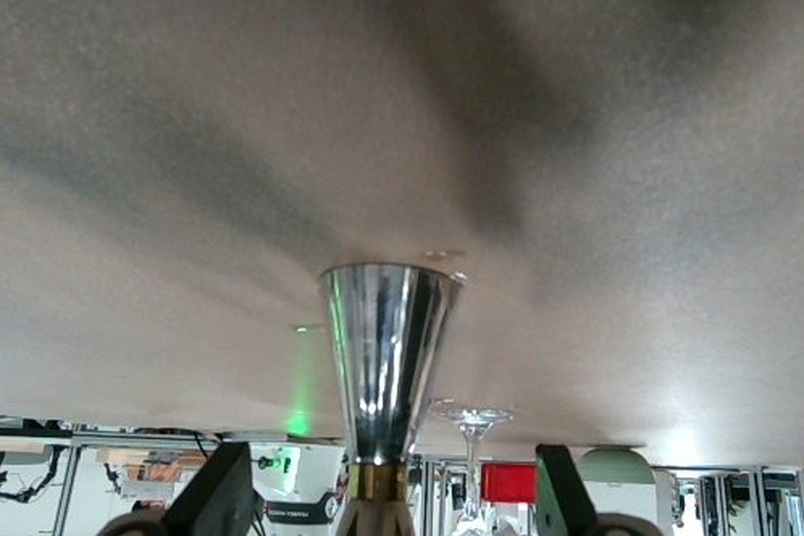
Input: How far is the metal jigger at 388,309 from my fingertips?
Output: Around 4.9 cm.
